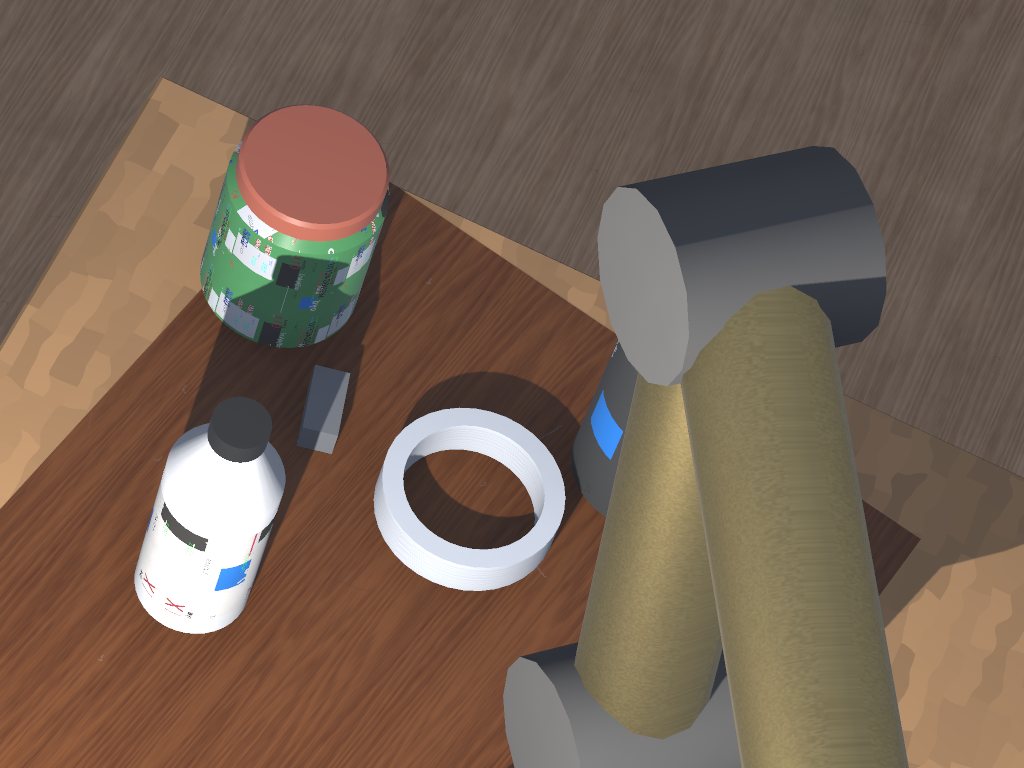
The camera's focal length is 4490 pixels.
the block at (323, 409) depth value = 237 centimetres
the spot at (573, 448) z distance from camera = 240 centimetres
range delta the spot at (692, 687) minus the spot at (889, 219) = -157 centimetres
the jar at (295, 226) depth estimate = 231 centimetres
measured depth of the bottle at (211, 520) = 221 centimetres
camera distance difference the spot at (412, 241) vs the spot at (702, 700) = 40 centimetres
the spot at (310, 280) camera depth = 235 centimetres
